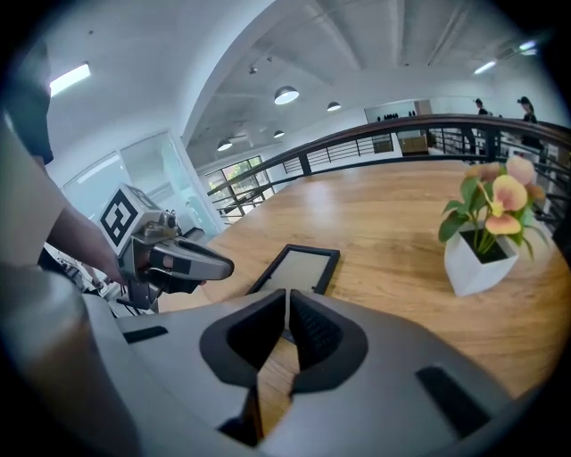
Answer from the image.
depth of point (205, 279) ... 0.150 meters
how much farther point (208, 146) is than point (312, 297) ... 3.610 meters
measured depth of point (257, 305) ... 0.077 meters
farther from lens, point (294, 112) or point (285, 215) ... point (294, 112)
